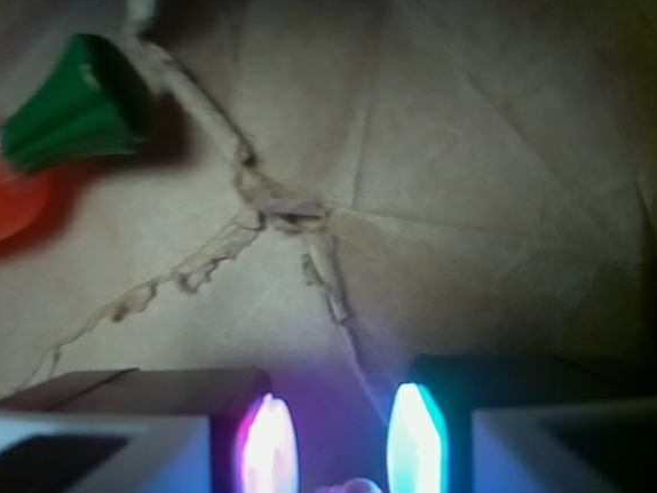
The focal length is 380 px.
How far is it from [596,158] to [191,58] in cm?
8.9

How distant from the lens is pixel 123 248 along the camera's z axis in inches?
3.40

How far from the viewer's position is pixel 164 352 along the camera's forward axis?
8.3cm

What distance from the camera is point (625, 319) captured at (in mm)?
74

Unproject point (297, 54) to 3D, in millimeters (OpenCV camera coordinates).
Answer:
(-7, -42, 82)

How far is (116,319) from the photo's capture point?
85 millimetres

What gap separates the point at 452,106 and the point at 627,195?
40 millimetres

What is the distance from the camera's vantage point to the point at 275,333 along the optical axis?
3.19 inches

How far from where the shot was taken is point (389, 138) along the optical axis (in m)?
0.08

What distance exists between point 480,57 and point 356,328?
0.207 ft

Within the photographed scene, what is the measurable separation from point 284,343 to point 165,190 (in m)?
0.04

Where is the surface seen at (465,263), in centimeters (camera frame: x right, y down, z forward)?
(2.8, 0.3, 7.7)

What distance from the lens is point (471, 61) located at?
80mm

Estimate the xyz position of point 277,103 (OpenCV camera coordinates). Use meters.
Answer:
(-0.011, -0.031, 0.082)

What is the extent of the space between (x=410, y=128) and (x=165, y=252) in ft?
0.20

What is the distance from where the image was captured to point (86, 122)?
7.4 centimetres

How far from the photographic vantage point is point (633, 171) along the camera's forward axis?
0.07 metres

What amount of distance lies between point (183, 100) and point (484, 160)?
0.07 metres
